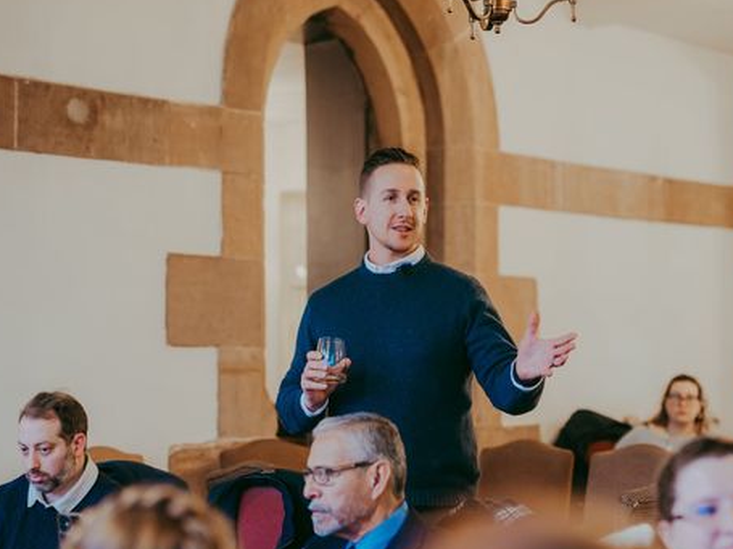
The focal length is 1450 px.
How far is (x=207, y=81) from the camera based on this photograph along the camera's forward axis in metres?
6.29

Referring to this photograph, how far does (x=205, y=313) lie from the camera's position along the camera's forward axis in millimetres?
6217

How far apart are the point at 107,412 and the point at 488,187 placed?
8.92ft

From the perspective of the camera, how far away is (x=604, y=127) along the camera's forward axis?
8.71 m

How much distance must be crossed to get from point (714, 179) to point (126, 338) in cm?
509

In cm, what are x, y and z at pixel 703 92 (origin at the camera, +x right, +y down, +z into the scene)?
(223, -121, 960)

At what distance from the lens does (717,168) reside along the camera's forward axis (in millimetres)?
9731

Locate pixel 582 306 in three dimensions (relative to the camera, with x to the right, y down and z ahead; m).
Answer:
(1.26, 0.19, 8.49)

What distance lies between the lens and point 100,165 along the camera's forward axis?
19.2 feet

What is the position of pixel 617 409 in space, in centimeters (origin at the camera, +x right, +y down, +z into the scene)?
(150, 81, 866)

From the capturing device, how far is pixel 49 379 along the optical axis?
563 centimetres

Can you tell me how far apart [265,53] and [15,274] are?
65.6 inches

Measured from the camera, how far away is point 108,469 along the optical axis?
4.18 meters

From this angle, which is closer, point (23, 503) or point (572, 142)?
point (23, 503)

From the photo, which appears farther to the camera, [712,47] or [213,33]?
[712,47]

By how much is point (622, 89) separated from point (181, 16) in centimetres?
356

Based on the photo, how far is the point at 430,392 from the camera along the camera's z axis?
3784 millimetres

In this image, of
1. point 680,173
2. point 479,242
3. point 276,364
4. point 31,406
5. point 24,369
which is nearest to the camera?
point 31,406

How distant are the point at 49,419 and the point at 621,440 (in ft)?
13.3

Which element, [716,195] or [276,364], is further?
[276,364]

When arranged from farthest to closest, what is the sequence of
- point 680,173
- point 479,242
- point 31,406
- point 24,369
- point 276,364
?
point 276,364
point 680,173
point 479,242
point 24,369
point 31,406

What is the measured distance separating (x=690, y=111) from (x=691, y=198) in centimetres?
57

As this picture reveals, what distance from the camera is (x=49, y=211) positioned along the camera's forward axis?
5.65 metres
